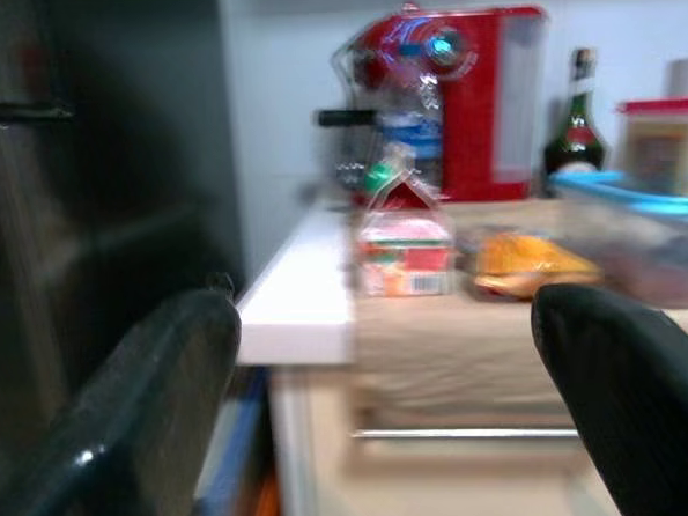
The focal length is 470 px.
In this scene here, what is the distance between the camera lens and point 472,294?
0.36 m

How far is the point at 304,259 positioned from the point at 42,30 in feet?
0.92

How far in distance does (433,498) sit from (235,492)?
0.17m

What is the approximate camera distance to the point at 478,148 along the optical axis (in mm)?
625

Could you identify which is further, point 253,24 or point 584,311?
point 253,24

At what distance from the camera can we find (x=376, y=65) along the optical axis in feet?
2.01

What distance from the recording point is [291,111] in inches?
33.09

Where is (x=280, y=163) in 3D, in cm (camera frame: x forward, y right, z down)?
(86.4, -11.6, -17.2)

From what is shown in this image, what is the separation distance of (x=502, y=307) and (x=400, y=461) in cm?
15.0

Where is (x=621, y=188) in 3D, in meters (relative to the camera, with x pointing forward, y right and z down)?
(0.358, 0.214, -0.054)

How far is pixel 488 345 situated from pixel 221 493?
20.2 centimetres

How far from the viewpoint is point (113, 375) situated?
64 mm

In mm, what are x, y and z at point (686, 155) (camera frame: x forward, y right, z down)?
(300, 222, -66)

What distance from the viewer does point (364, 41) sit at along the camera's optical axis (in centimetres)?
62.7

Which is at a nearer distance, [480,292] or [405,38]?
[480,292]

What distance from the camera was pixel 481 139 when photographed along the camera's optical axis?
621 mm

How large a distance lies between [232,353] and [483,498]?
365mm

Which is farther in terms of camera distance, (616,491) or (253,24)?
(253,24)

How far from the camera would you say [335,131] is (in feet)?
2.77

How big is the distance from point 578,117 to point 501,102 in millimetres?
191

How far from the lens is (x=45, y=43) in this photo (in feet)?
1.12

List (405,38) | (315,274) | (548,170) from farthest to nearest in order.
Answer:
1. (548,170)
2. (405,38)
3. (315,274)

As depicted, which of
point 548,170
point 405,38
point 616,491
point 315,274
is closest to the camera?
point 616,491
